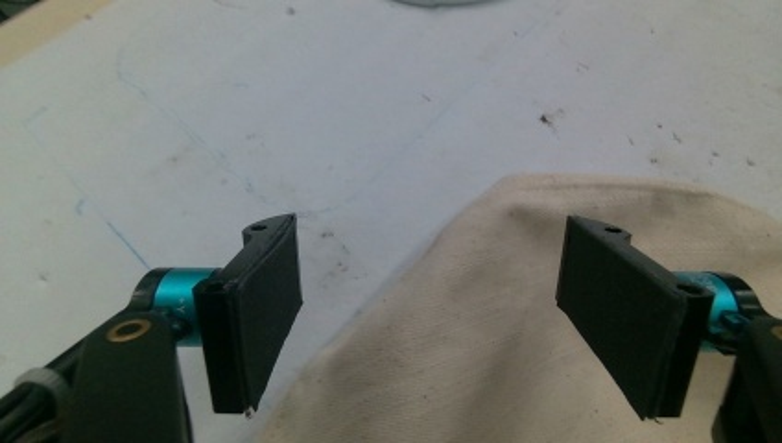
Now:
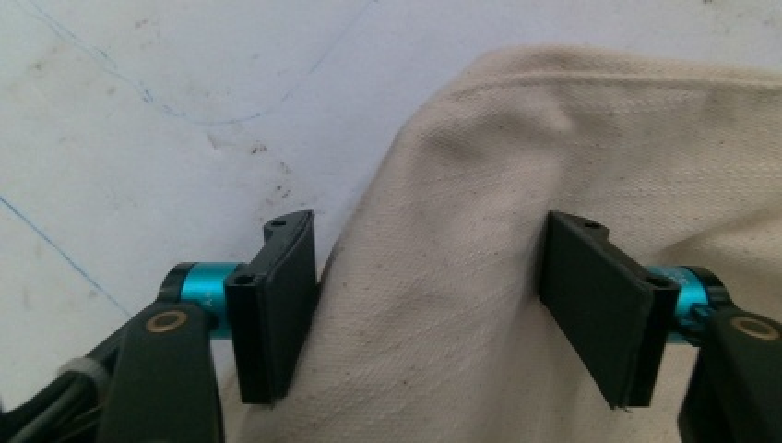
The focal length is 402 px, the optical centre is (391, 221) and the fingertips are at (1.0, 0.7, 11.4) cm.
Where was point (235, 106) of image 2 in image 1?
[312, 201]
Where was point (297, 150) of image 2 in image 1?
[356, 237]
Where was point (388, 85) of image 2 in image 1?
[425, 198]
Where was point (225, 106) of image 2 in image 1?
[305, 200]
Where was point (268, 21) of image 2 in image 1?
[342, 144]
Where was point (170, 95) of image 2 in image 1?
[266, 188]
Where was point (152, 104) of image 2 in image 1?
[252, 194]
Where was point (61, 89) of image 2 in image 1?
[188, 177]
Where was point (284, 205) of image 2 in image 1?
[343, 278]
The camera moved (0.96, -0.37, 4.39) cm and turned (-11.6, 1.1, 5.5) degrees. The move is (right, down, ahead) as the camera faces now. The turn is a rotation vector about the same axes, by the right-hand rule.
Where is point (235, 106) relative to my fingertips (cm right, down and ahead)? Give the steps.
In image 1: (312, 201)
Lens distortion: small
With the camera's turn undone = (312, 201) rotated by (11.6, -1.1, -5.5) degrees = (296, 126)
Disparity in x = 296 − 235 = 61 px
Pixels from centre = 296 − 391 = -95 px
Depth = (focal length × move right − pixels from centre × move ahead) ÷ disparity = (402 × 0.96 − (-95) × 4.39) ÷ 61 = (385.92 − (-417.05)) ÷ 61 = 802.97 ÷ 61 = 13.2 cm
Right of the camera = (x − centre x) × depth ÷ focal length = (235 − 391) × 13.2 ÷ 402 = -5.1 cm
Down from the camera = (y − centre y) × depth ÷ focal length = (106 − 221) × 13.2 ÷ 402 = -3.8 cm
Offset = (right, down, depth) − fingertips = (-5.1, -3.8, 13.2) − (1.0, 0.7, 11.4) = (-6.1, -4.5, 1.8) cm
Between the fingers? no
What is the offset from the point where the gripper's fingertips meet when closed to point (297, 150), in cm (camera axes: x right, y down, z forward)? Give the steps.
In image 1: (356, 237)
Lens distortion: small
With the camera's turn undone = (356, 237) rotated by (11.6, -1.1, -5.5) degrees = (346, 159)
Disparity in x = 346 − 297 = 49 px
Pixels from centre = 346 − 391 = -45 px
Depth = (focal length × move right − pixels from centre × move ahead) ÷ disparity = (402 × 0.96 − (-45) × 4.39) ÷ 49 = (385.92 − (-197.55)) ÷ 49 = 583.47 ÷ 49 = 11.9 cm
Right of the camera = (x − centre x) × depth ÷ focal length = (297 − 391) × 11.9 ÷ 402 = -2.8 cm
Down from the camera = (y − centre y) × depth ÷ focal length = (150 − 221) × 11.9 ÷ 402 = -2.1 cm
Offset = (right, down, depth) − fingertips = (-2.8, -2.1, 11.9) − (1.0, 0.7, 11.4) = (-3.8, -2.8, 0.5) cm
Between the fingers? no
